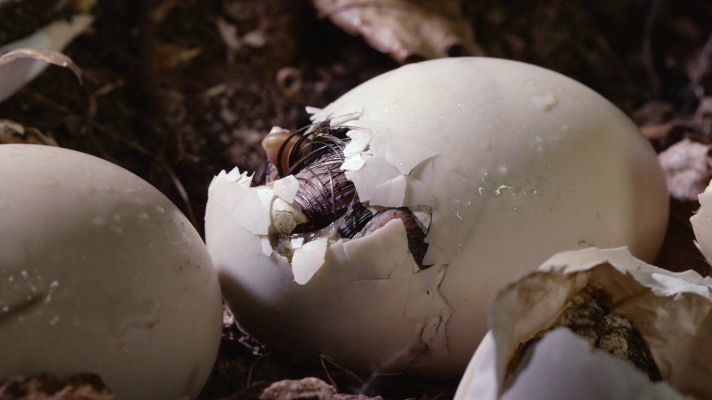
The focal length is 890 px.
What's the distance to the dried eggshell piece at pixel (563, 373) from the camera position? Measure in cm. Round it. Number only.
14
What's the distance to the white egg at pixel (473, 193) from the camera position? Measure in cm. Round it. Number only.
17
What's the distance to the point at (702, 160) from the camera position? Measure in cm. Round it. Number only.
23
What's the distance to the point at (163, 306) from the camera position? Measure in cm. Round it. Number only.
16
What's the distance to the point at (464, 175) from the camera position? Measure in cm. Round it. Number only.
17
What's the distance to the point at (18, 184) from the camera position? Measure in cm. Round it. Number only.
16
